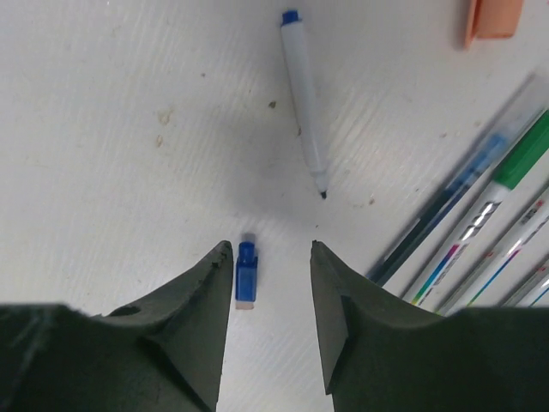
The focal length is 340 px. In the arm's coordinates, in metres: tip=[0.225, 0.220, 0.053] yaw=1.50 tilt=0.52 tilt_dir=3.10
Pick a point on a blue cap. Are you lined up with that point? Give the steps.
Blue cap: at (246, 262)
Going straight down, the gripper lands at: (274, 217)
Offset right in the image ≈ -0.014 m
Offset up in the image ≈ -0.023 m
Image right, in the arm's axes = (cos(yaw), sin(yaw)) = (cos(1.50), sin(1.50)) = (0.071, 0.997)
Image up, in the arm's axes = (-sin(yaw), cos(yaw)) = (-0.997, 0.071)
Move = offset right * image right + offset up * image up = -0.014 * (0.071, 0.997) + (-0.023) * (-0.997, 0.071) = (0.022, -0.016) m
Goal = tip + move = (0.225, 0.220) + (0.022, -0.016) = (0.247, 0.204) m
Length of the move = sqrt(0.022^2 + (-0.016)^2) = 0.027 m
Lined up (within 0.02 m)? 0.027 >= 0.02, so no
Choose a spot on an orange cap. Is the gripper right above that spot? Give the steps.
Orange cap: at (492, 19)
Going straight down, the gripper lands at: (274, 217)
Offset right in the image ≈ 0.086 m
Offset up in the image ≈ 0.093 m
Image right, in the arm's axes = (cos(yaw), sin(yaw)) = (cos(1.50), sin(1.50)) = (0.071, 0.997)
Image up, in the arm's axes = (-sin(yaw), cos(yaw)) = (-0.997, 0.071)
Move = offset right * image right + offset up * image up = 0.086 * (0.071, 0.997) + 0.093 * (-0.997, 0.071) = (-0.087, 0.092) m
Goal = tip + move = (0.225, 0.220) + (-0.087, 0.092) = (0.138, 0.312) m
Length of the move = sqrt((-0.087)^2 + 0.092^2) = 0.127 m
Lined up (within 0.02 m)? 0.127 >= 0.02, so no
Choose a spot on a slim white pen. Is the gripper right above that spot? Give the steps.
Slim white pen: at (298, 63)
Going straight down, the gripper lands at: (274, 217)
Offset right in the image ≈ 0.011 m
Offset up in the image ≈ 0.078 m
Image right, in the arm's axes = (cos(yaw), sin(yaw)) = (cos(1.50), sin(1.50)) = (0.071, 0.997)
Image up, in the arm's axes = (-sin(yaw), cos(yaw)) = (-0.997, 0.071)
Move = offset right * image right + offset up * image up = 0.011 * (0.071, 0.997) + 0.078 * (-0.997, 0.071) = (-0.077, 0.017) m
Goal = tip + move = (0.225, 0.220) + (-0.077, 0.017) = (0.148, 0.237) m
Length of the move = sqrt((-0.077)^2 + 0.017^2) = 0.079 m
Lined up (within 0.02 m)? 0.079 >= 0.02, so no
